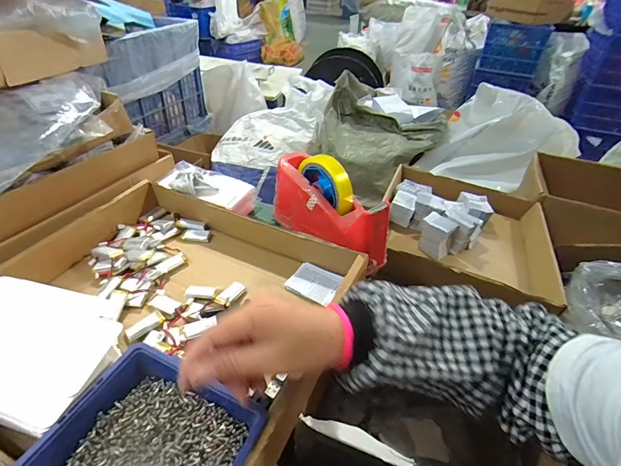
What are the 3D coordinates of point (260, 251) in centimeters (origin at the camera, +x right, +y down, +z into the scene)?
(-7.4, 2.8, 51.7)

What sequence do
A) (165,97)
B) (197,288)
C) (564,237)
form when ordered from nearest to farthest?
(197,288) < (564,237) < (165,97)

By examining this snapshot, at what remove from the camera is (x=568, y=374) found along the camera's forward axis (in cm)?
25.0

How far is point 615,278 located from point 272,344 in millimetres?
813

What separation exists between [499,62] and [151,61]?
1987 mm

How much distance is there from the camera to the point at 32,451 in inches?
9.83

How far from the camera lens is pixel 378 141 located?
1.31 meters

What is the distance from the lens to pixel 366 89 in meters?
1.50

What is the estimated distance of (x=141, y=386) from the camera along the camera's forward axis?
0.31 m

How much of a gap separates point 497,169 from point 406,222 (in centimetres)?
71.6

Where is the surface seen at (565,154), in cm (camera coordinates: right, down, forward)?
(91.1, -28.1, 124.5)

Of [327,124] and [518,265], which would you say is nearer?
[518,265]

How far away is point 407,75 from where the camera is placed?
2558 mm

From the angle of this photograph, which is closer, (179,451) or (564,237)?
(179,451)

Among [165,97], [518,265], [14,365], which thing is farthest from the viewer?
[165,97]

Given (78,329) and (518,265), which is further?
(518,265)

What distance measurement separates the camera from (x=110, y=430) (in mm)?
285

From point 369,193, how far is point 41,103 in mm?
974

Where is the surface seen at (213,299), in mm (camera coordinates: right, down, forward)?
(-118, 81, 427)

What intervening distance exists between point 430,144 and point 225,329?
1249mm

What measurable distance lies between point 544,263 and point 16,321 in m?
0.85

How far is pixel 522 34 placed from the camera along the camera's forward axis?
2160mm

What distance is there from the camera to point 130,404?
11.83 inches
